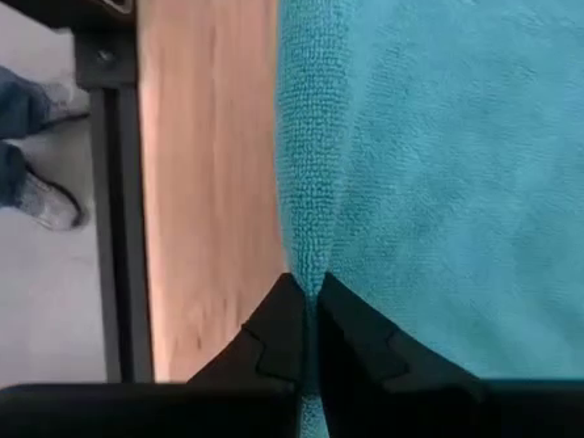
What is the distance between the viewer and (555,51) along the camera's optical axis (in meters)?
0.135

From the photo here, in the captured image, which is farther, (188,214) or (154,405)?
(188,214)

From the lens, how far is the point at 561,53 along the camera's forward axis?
0.135 m

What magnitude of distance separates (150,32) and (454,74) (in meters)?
0.105

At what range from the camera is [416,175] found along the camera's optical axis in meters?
0.134

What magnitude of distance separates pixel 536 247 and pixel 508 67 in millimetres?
57

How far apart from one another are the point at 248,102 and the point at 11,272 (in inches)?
44.60

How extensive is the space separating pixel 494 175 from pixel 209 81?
0.327 feet

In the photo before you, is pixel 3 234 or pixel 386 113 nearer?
pixel 386 113

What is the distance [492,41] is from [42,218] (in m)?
1.070

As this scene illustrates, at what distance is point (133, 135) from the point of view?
153 millimetres

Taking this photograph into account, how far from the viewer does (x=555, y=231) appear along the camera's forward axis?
0.139 m

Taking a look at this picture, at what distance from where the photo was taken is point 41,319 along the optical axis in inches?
40.30

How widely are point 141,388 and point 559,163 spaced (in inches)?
5.70

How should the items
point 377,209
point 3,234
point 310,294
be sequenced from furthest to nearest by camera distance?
point 3,234, point 377,209, point 310,294

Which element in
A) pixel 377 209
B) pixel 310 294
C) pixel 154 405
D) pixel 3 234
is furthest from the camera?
pixel 3 234

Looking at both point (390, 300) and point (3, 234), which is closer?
point (390, 300)

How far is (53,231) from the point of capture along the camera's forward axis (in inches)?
39.56

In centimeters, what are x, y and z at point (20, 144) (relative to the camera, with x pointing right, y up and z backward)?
(-67.1, 18.3, -100.7)

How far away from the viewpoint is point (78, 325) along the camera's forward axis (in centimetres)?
101.2

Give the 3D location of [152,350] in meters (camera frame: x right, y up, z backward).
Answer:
(-0.053, -0.051, -0.159)

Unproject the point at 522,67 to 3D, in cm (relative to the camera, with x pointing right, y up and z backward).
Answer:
(7.2, 4.7, -13.6)

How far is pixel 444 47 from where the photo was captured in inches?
5.29
